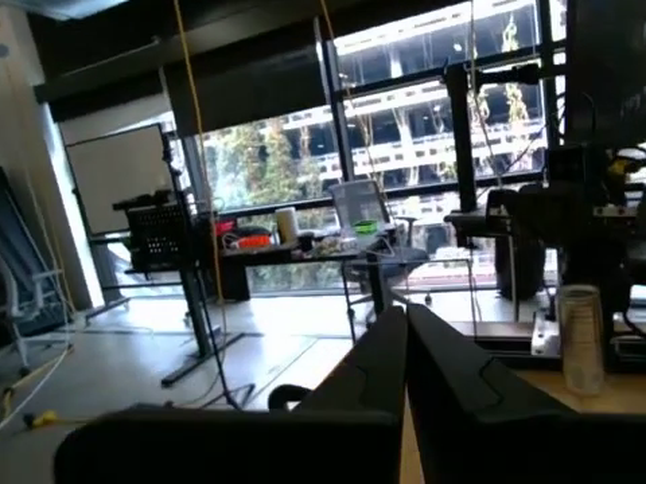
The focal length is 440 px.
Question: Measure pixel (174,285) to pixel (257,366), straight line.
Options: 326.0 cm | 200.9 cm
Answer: 200.9 cm

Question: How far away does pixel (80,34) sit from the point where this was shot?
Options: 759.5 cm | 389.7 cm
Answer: 389.7 cm

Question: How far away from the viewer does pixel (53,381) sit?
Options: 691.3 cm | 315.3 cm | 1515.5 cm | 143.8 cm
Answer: 315.3 cm

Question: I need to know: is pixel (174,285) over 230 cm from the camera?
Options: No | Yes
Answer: Yes

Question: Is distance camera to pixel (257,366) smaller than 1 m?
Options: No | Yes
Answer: No

